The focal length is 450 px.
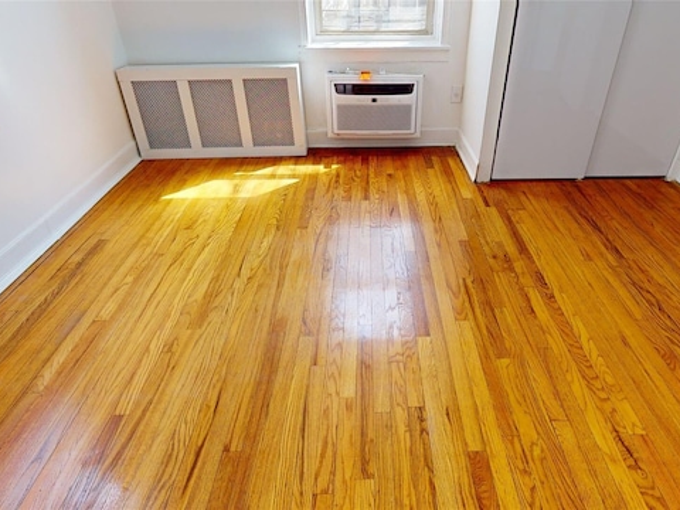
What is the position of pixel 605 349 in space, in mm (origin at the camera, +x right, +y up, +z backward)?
(951, -337, -1551)

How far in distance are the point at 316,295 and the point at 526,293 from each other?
88 cm

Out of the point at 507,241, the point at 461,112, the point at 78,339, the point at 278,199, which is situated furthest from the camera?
the point at 461,112

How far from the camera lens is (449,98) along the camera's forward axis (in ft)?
10.3

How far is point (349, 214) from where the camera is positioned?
2479 millimetres

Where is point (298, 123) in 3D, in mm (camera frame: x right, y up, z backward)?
(-276, 888, -3091)

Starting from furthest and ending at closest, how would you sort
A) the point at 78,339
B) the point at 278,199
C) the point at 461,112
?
1. the point at 461,112
2. the point at 278,199
3. the point at 78,339

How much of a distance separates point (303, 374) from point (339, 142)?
2.16 m

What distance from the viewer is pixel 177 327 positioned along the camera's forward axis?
1.77m

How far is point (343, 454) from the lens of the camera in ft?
4.23

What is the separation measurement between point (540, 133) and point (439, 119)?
0.85m

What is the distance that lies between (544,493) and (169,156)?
3004mm

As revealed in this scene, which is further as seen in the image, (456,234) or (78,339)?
(456,234)

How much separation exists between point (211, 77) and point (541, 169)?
2146 millimetres

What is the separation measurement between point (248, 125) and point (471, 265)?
188 cm

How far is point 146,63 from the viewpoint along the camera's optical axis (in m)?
3.11

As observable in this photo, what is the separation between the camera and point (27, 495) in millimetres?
1255

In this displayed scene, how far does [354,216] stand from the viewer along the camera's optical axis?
2.46 metres

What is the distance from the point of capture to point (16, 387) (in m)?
1.56

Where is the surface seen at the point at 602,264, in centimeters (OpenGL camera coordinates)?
(120, -4, -198)

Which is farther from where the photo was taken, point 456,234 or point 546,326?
point 456,234

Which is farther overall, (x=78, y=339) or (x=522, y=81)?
(x=522, y=81)

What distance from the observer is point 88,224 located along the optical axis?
251 centimetres
